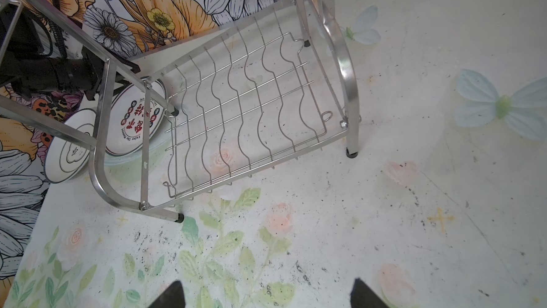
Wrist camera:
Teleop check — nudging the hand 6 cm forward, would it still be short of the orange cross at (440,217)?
Yes
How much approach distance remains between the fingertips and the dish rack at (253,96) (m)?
Around 0.347 m forward.
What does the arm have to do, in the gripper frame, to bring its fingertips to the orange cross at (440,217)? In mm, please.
Move the gripper 203 mm right, 67 mm down and 136 mm forward.
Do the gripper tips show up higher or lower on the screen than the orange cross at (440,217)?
In the 2D image, the gripper tips appear lower than the orange cross at (440,217).
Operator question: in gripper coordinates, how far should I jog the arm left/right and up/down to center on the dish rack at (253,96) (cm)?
Aligning the claw with the dish rack at (253,96) in the gripper's own frame takes 3.0 cm left and 3.1 cm up.
